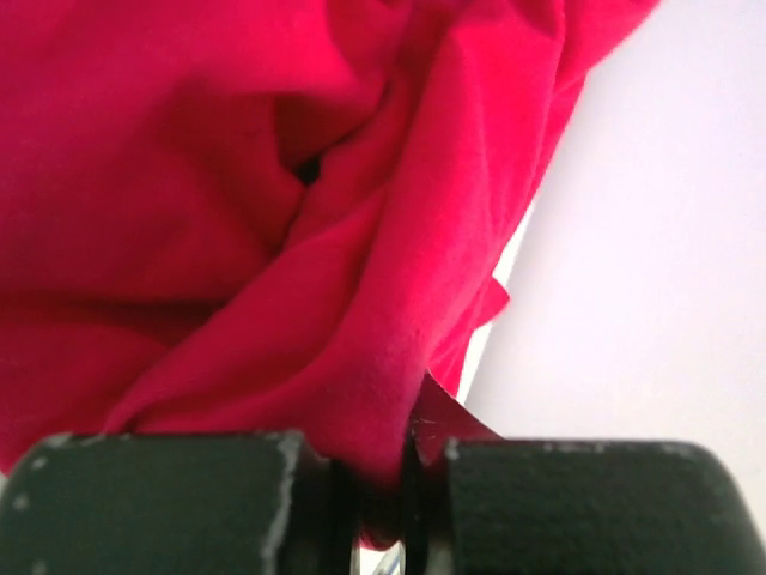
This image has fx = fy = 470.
Relative to my fingers, the crimson t-shirt at pixel (239, 180) is on my left.
